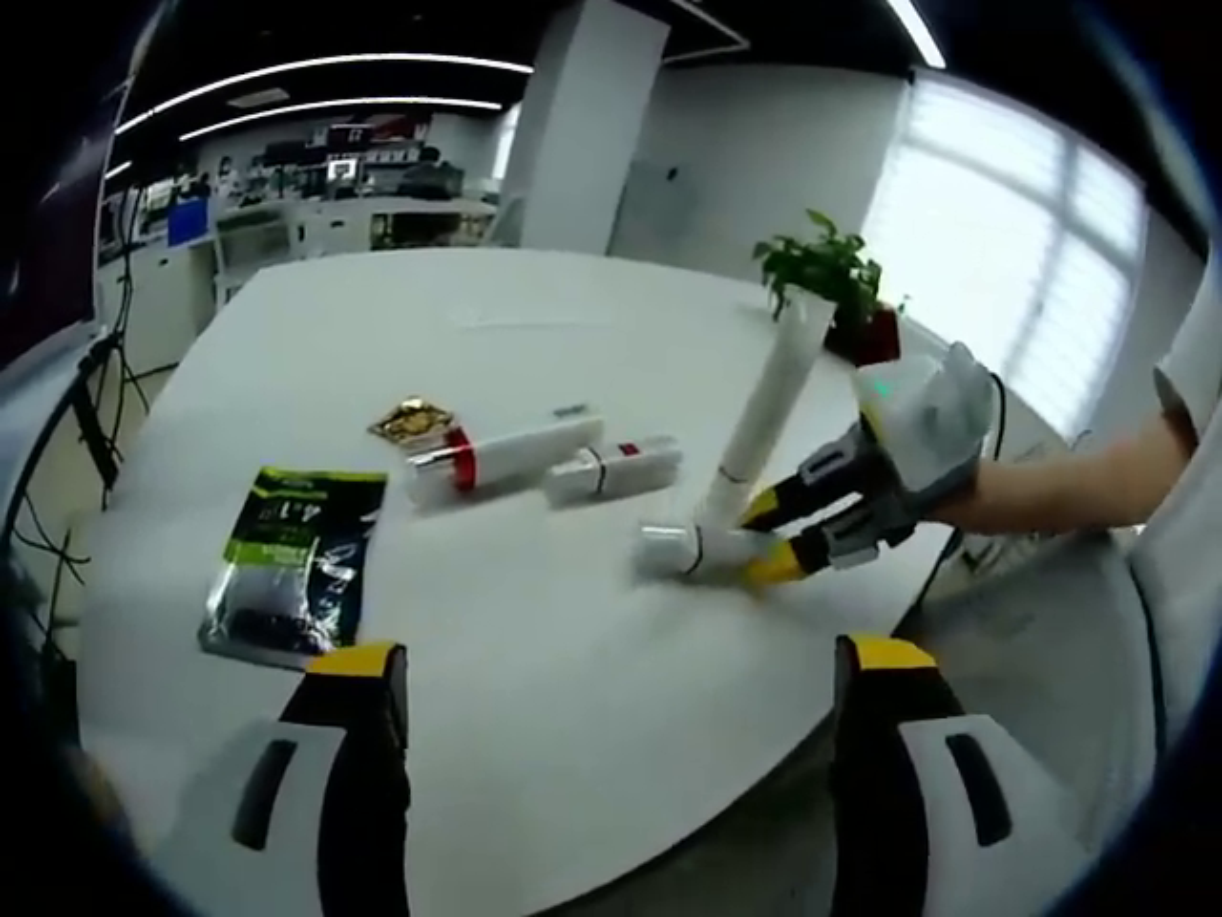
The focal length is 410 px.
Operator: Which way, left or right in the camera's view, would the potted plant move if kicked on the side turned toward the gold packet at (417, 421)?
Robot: right
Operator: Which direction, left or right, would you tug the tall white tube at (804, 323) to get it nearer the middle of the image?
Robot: left
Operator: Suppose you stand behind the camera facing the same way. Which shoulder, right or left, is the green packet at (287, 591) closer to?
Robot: left
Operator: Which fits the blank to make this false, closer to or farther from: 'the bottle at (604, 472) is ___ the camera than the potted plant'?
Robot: farther from
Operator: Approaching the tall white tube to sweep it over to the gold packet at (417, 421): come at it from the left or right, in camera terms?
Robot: right
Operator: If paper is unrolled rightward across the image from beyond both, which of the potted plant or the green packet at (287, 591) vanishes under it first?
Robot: the green packet
